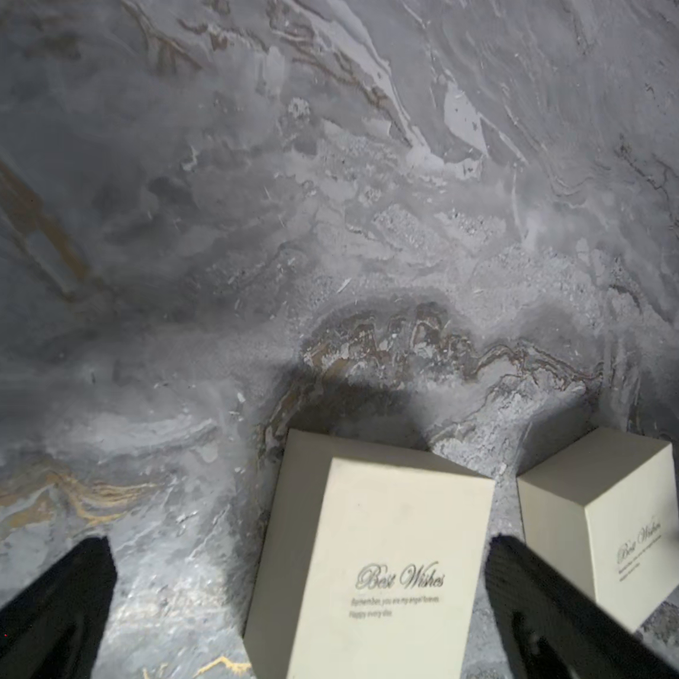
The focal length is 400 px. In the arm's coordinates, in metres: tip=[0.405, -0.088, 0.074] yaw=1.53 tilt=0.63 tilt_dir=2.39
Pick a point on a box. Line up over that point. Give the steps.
Box: pixel (377, 585)
Spot straight below the gripper: (233, 477)
Error right in the picture: about 0.040 m
Error up in the picture: about -0.029 m
Picture right, in the arm's axes = (cos(yaw), sin(yaw)) = (cos(1.53), sin(1.53)) = (0.041, 0.999)
Picture up, in the arm's axes = (-sin(yaw), cos(yaw)) = (-0.999, 0.041)
Move = error right * picture right + error up * picture up = 0.040 * (0.041, 0.999) + (-0.029) * (-0.999, 0.041) = (0.031, 0.039) m
New position = tip + move = (0.405, -0.088) + (0.031, 0.039) = (0.436, -0.049) m
Distance to move = sqrt(0.031^2 + 0.039^2) = 0.050 m
Lined up to begin with (within 0.02 m)? 0.050 >= 0.02, so no
